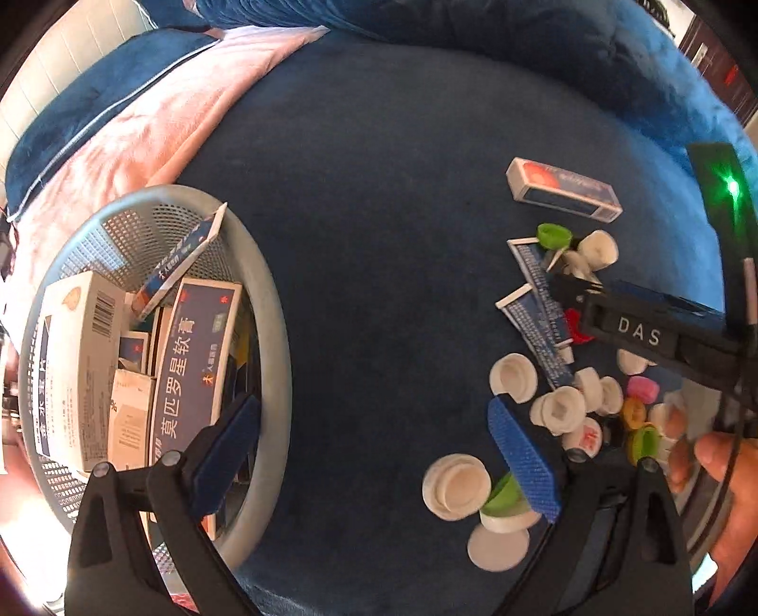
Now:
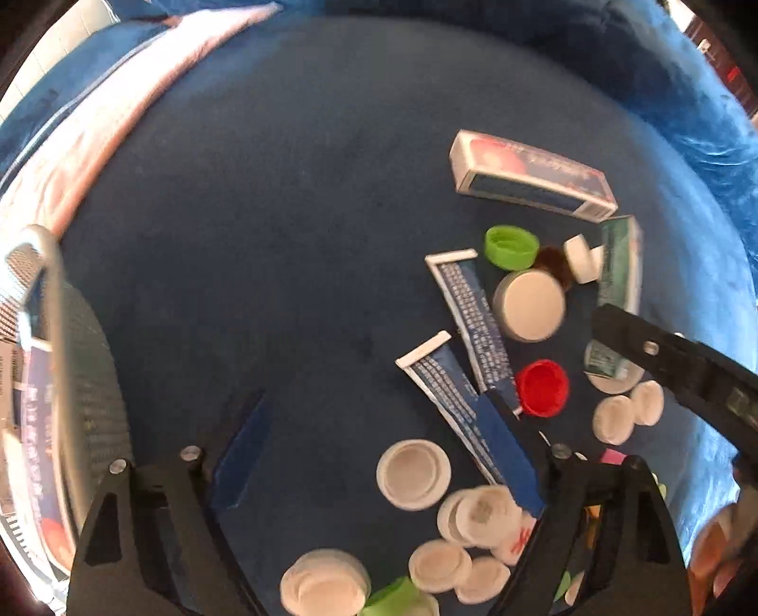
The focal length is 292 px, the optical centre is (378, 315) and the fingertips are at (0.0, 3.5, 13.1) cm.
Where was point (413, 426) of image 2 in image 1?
[510, 346]
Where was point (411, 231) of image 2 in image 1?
[493, 223]
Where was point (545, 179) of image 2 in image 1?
[572, 192]
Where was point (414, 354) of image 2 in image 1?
[506, 299]
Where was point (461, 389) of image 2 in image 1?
[536, 323]
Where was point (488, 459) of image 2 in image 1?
[556, 371]
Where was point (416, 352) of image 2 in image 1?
[508, 298]
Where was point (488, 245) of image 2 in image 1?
[541, 235]
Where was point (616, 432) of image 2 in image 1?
[634, 365]
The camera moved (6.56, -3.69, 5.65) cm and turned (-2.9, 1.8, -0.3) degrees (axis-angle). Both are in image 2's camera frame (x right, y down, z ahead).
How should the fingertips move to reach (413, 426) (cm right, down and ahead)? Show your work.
Same point in image 1: (510, 346)
Lens distortion: small
With the camera's turn undone = (510, 346) rotated by (2.9, -1.8, 0.3) degrees = (498, 331)
Disparity in y = 331 - 426 = -95 px
Pixels from centre = 331 - 315 = 16 px
Depth = (focal length × move down - pixels from centre × move ahead) / disparity = (292 × (-3.69) - 16 × 5.65) / (-95) = (-1077.48 - 90.4) / (-95) = -1167.88 / (-95) = 12.3 cm
Right of the camera ≈ 1.6 cm
Down from the camera ≈ 4.9 cm
Offset = (right, down, depth) - fingertips = (1.6, 4.9, 12.3) - (0.0, 3.5, 13.1) = (1.6, 1.4, -0.8) cm
Between the fingers? maybe
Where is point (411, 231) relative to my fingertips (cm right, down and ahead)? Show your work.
Same point in image 1: (493, 223)
Lens distortion: too large to triangulate
Estimated depth ≈ 15.7 cm
Right of the camera ≈ 1.9 cm
Down from the camera ≈ -4.7 cm
Offset = (right, down, depth) - fingertips = (1.9, -4.7, 15.7) - (0.0, 3.5, 13.1) = (1.9, -8.2, 2.6) cm
Between the fingers? no
